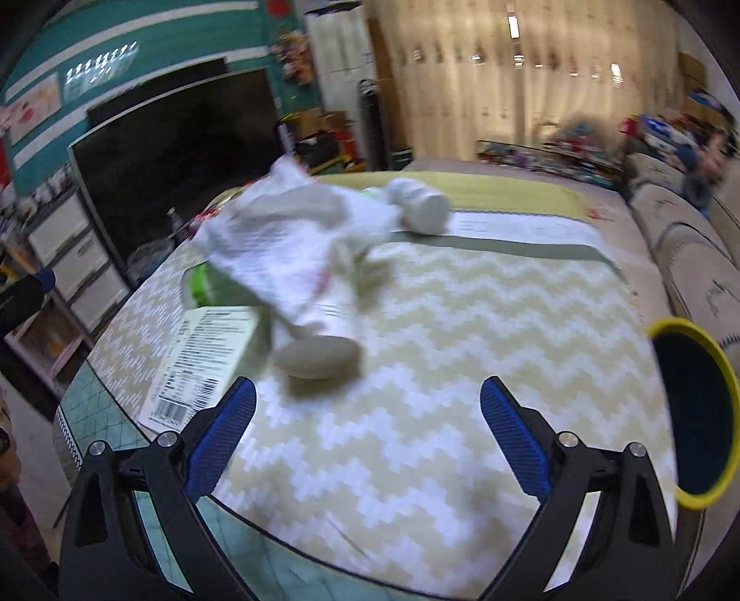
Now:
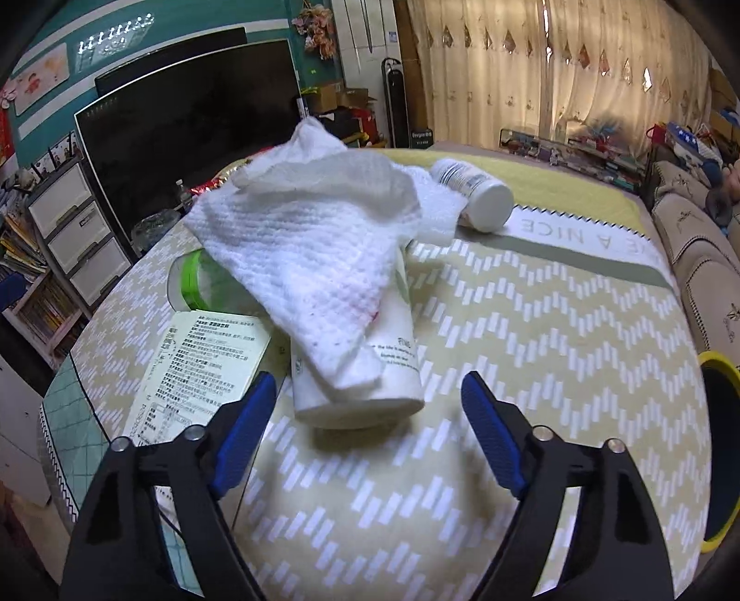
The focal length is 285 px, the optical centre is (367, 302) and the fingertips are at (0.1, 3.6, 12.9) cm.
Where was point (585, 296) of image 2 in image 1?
[513, 275]
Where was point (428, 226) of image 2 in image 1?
[357, 230]
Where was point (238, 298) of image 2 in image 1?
[236, 296]
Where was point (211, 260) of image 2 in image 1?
[214, 269]
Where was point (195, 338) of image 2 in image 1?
[204, 324]
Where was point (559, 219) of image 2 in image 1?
[498, 217]
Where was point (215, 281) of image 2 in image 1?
[218, 285]
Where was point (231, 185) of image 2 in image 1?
[226, 212]
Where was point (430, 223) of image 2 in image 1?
[360, 228]
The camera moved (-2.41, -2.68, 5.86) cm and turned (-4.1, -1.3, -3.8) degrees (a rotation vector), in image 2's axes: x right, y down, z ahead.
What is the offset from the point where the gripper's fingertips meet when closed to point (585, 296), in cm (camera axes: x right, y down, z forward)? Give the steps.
Same point in image 1: (513, 275)
Lens distortion: too large to triangulate
Depth ≈ 16.5 cm
Right of the camera ≈ 16.1 cm
Down from the camera ≈ -0.5 cm
From the fingertips = (right, down, depth) − fingertips = (16.1, -0.5, 16.5) − (0.1, 3.6, 12.9) = (16.0, -4.1, 3.6) cm
Between the fingers? no
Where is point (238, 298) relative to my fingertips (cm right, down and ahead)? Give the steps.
Same point in image 1: (236, 296)
Lens distortion: small
Corrected for the turn = (236, 296) rotated by (4.1, 1.3, 3.8) degrees = (244, 267)
Parallax in y = 267 − 298 = -31 px
Pixels from centre = 267 − 302 = -35 px
Depth = (focal length × move down − pixels from centre × move ahead) ÷ parallax = (285 × (-2.68) − (-35) × 5.86) ÷ (-31) = (-763.8 − (-205.1)) ÷ (-31) = -558.7 ÷ (-31) = 18.0 cm
Right of the camera ≈ -8.8 cm
Down from the camera ≈ -0.3 cm
From the fingertips = (right, down, depth) − fingertips = (-8.8, -0.3, 18.0) − (0.1, 3.6, 12.9) = (-8.9, -3.9, 5.1) cm
Between the fingers? no
